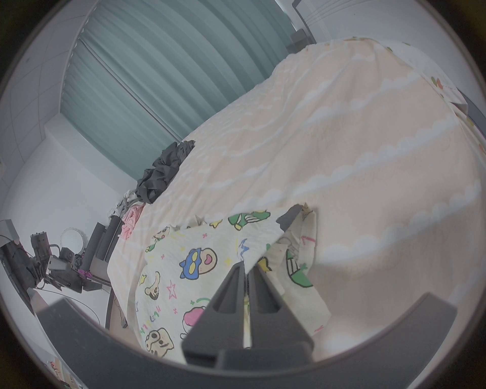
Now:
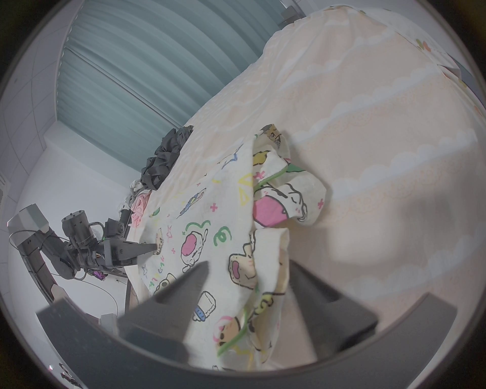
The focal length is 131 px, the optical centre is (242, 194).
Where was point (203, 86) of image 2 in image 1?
[206, 99]
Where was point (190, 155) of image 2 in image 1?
[191, 174]
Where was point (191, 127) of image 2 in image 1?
[193, 142]
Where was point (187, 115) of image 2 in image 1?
[188, 128]
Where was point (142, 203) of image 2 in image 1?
[135, 215]
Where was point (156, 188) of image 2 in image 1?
[151, 202]
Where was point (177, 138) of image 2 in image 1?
[178, 153]
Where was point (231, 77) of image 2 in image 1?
[236, 96]
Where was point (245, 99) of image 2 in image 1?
[256, 124]
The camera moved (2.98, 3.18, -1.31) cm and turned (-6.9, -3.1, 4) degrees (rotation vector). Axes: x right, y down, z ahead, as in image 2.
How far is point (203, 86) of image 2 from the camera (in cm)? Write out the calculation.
Same point in image 1: (206, 99)
Lens distortion: too large to triangulate
Estimated depth ≈ 108.7 cm
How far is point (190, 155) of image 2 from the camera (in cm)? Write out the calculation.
Same point in image 1: (191, 174)
Lens distortion: small
Without the rotation = (191, 174) rotated by (6.9, 3.1, -4) degrees = (196, 161)
Parallax in x = 196 − 190 = 6 px, too small to triangulate
Estimated depth ≈ 44.5 cm
